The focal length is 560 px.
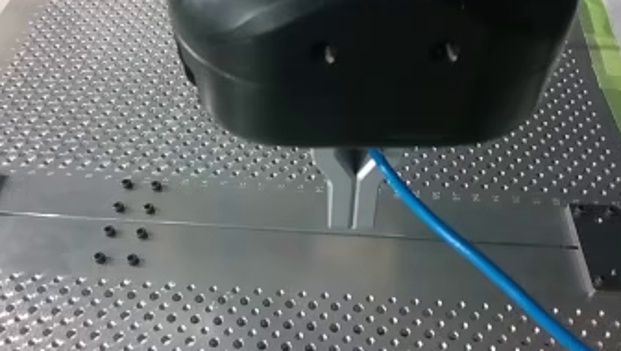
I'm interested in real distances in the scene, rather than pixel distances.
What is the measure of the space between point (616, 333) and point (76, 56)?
66.9 cm

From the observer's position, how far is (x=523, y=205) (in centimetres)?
56.8

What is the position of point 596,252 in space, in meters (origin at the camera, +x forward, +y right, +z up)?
(0.528, 0.268, -0.072)

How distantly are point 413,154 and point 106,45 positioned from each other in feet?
1.38

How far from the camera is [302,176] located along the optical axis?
0.59m

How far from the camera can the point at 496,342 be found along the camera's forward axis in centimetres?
46.9

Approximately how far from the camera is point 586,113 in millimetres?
661

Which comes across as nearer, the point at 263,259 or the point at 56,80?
the point at 263,259

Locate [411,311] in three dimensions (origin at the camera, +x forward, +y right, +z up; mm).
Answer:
(486, 88, -119)

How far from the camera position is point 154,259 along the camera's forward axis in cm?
51.6

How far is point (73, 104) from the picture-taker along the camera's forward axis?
0.66 m

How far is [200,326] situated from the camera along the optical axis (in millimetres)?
473

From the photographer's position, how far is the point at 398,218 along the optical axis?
1.818 feet

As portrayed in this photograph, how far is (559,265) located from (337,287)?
0.21m

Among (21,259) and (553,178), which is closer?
(21,259)

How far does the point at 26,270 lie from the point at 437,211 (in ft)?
1.28

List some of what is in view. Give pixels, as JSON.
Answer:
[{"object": "blue cable", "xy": [468, 252]}]

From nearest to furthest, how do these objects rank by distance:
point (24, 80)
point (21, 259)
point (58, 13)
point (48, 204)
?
1. point (21, 259)
2. point (48, 204)
3. point (24, 80)
4. point (58, 13)
